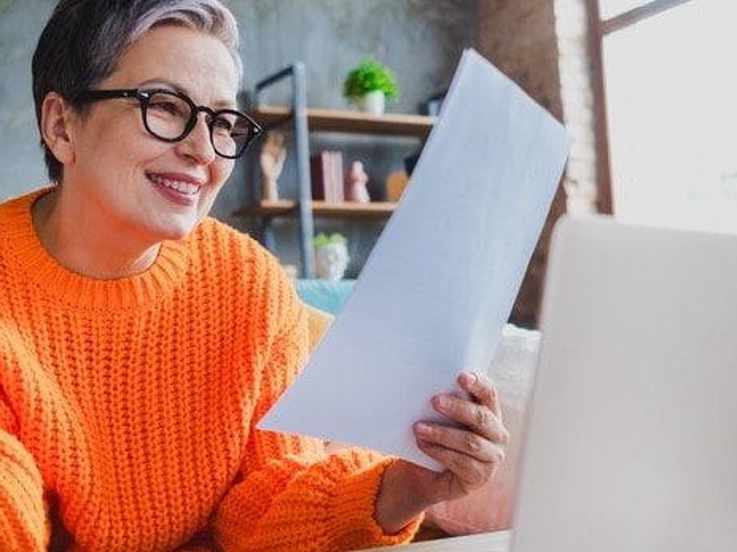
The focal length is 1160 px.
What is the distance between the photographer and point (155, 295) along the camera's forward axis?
1.34 meters

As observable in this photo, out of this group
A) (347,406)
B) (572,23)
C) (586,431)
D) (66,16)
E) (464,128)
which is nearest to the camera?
(586,431)

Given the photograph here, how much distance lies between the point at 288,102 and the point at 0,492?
416 cm

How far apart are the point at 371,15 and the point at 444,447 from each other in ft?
15.1

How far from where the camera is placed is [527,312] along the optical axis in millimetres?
5080

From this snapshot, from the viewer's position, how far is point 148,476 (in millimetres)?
1256

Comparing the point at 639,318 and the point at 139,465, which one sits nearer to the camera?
the point at 639,318

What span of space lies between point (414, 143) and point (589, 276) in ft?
16.1

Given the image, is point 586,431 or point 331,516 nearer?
point 586,431

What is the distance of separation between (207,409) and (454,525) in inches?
22.8

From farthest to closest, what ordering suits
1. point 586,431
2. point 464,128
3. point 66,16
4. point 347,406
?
point 66,16 > point 347,406 > point 464,128 > point 586,431

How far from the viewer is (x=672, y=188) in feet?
16.3

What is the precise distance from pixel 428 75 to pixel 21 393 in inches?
177

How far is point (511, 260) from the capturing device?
88 cm

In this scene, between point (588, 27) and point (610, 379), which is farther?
point (588, 27)

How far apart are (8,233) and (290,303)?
1.15 feet

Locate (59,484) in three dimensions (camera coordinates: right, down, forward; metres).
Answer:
(-0.33, 0.22, 1.20)

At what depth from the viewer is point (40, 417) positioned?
120cm

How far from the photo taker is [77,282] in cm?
130

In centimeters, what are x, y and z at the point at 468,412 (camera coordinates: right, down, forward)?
(8, 11, 95)

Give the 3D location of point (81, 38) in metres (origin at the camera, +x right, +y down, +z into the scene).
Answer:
(-0.34, -0.28, 1.36)

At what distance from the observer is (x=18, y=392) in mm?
1184

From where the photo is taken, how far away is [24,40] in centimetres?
461
